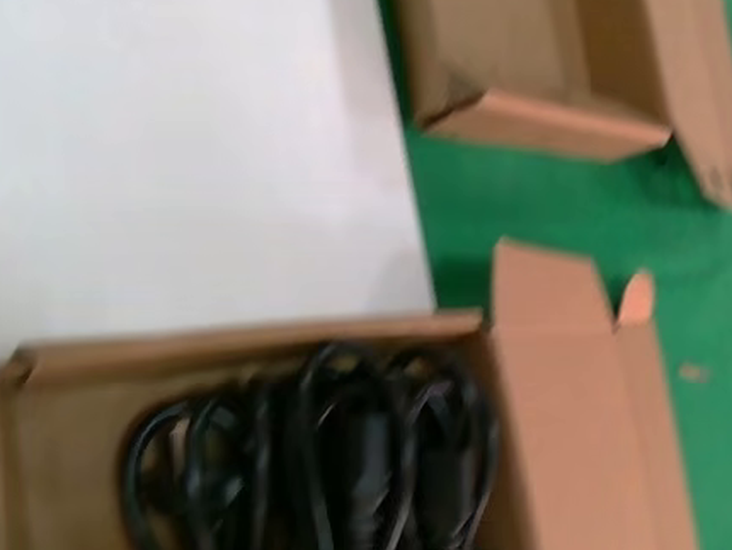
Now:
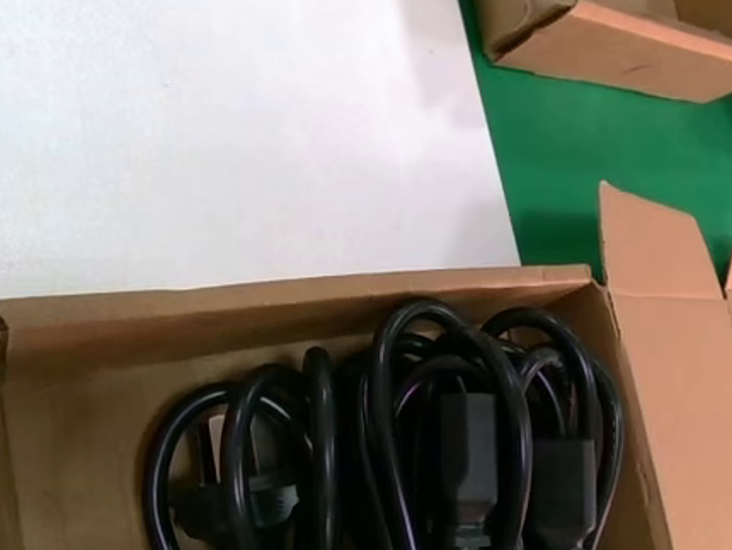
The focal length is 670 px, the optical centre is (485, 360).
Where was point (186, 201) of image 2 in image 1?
[159, 253]
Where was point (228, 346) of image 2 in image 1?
[190, 370]
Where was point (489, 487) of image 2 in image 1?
[379, 487]
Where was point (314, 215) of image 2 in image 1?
[262, 263]
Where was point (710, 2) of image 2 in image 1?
[617, 76]
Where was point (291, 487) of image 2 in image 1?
[235, 480]
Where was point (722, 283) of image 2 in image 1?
[614, 318]
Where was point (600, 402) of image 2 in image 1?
[479, 422]
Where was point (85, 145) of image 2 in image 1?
[82, 210]
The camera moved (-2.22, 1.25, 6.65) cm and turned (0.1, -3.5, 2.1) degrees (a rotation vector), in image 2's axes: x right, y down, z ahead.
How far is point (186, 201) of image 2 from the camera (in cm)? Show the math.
Match in image 1: (159, 253)
Lens distortion: small
Without the rotation = (159, 253) rotated by (-0.1, 3.5, -2.1) degrees = (205, 268)
Shift in y = 268 − 201 = 67 px
Pixels from centre = 268 − 360 = -92 px
Depth = (focal length × move down − pixels from centre × move ahead) ÷ shift = (670 × 1.25 − (-92) × 6.65) ÷ 67 = (837.5 − (-611.8)) ÷ 67 = 1449.3 ÷ 67 = 21.6 cm
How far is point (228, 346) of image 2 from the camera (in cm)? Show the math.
Match in image 1: (190, 370)
Lens distortion: small
Without the rotation = (190, 370) rotated by (-0.1, 3.5, -2.1) degrees = (238, 381)
Shift in y = 381 − 346 = 35 px
Pixels from centre = 381 − 360 = 21 px
Depth = (focal length × move down − pixels from centre × move ahead) ÷ shift = (670 × 1.25 − 21 × 6.65) ÷ 35 = (837.5 − 139.65) ÷ 35 = 697.85 ÷ 35 = 19.9 cm
